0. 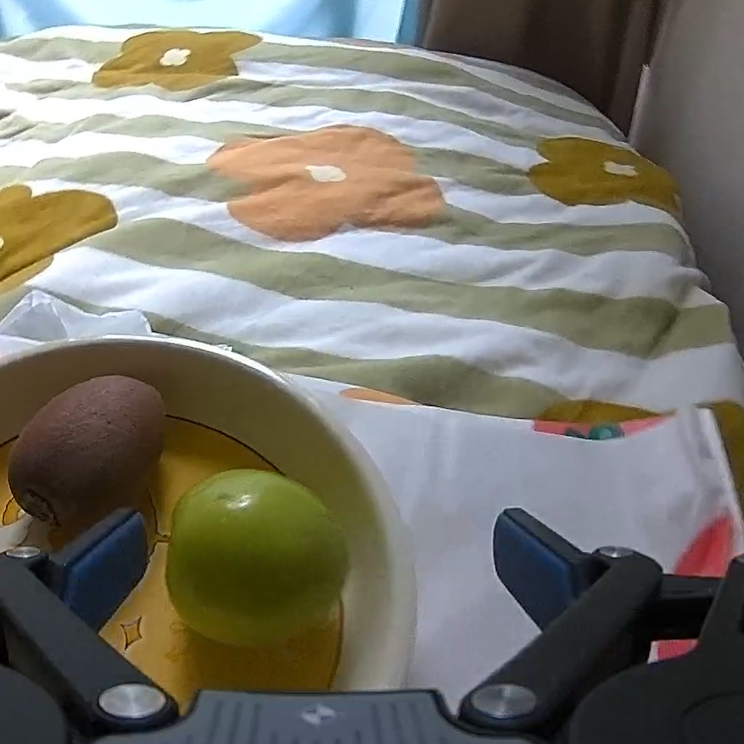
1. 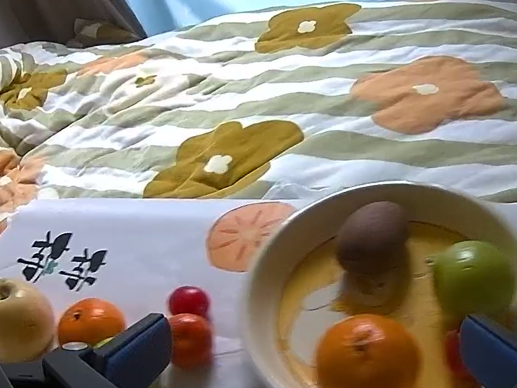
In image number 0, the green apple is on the left.
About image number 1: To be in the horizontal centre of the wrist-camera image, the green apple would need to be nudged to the left.
